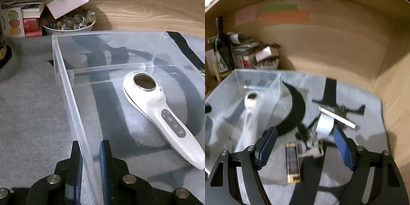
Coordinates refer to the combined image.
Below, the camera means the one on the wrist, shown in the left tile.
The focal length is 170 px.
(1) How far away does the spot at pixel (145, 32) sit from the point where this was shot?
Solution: 22.3 cm
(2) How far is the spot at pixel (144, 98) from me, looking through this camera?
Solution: 20.1 cm
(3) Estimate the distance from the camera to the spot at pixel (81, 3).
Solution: 27.5 cm
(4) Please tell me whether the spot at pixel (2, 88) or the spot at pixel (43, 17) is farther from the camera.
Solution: the spot at pixel (43, 17)
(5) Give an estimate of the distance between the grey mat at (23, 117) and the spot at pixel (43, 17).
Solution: 19.1 cm
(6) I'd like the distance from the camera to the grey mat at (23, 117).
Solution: 19.8 cm
